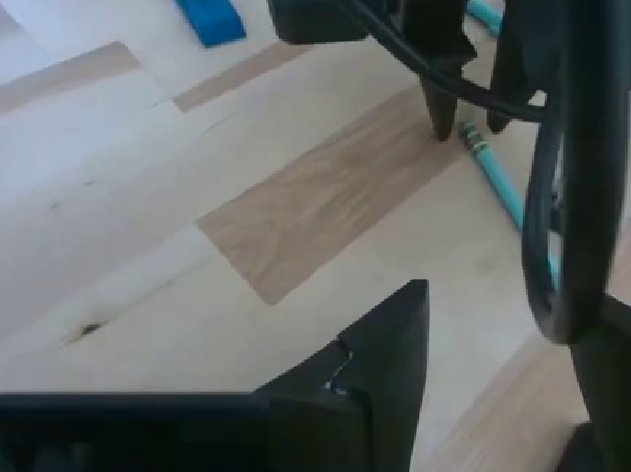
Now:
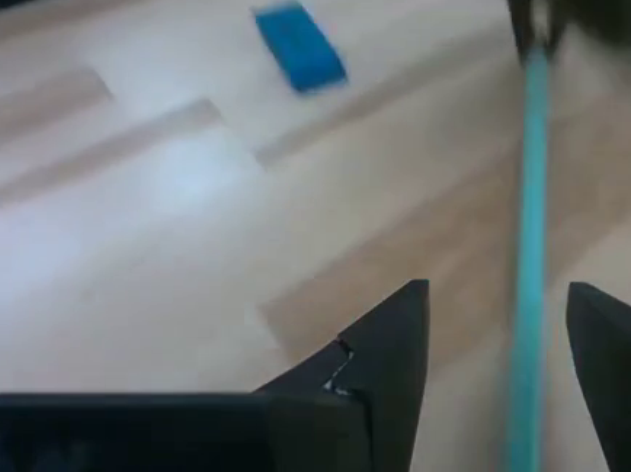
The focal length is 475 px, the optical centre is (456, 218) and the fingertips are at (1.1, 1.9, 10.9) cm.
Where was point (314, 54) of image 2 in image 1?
[218, 12]
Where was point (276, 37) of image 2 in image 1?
out of view
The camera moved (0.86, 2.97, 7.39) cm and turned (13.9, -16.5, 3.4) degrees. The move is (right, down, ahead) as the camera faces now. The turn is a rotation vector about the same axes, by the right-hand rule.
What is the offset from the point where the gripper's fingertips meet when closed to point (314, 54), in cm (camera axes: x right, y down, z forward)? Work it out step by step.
In image 1: (218, 12)
Lens distortion: small
Without the rotation = (218, 12) rotated by (-13.9, 16.5, -3.4) degrees = (374, 159)
Shift in y = 159 - 54 = 105 px
Pixels from centre = 159 - 218 = -59 px
Depth = (focal length * move down - pixels from centre * move ahead) / shift = (475 * 2.97 - (-59) * 7.39) / 105 = (1410.75 - (-436.01)) / 105 = 1846.76 / 105 = 17.6 cm
Right of the camera = (x - centre x) * depth / focal length = (314 - 456) * 17.6 / 475 = -5.3 cm
Down from the camera = (y - centre y) * depth / focal length = (54 - 218) * 17.6 / 475 = -6.1 cm
From the fingertips = (right, down, depth) - fingertips = (-5.3, -6.1, 17.6) - (1.1, 1.9, 10.9) = (-6.4, -8.0, 6.7) cm
Between the fingers? no
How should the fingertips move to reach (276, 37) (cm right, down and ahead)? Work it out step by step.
In image 1: out of view, so can't triangulate
Estimated depth ~ 18.7 cm
Right of the camera = (x - centre x) * depth / focal length = (276 - 456) * 18.7 / 475 = -7.1 cm
Down from the camera = (y - centre y) * depth / focal length = (37 - 218) * 18.7 / 475 = -7.1 cm
From the fingertips = (right, down, depth) - fingertips = (-7.1, -7.1, 18.7) - (1.1, 1.9, 10.9) = (-8.2, -9.0, 7.8) cm
Between the fingers? no
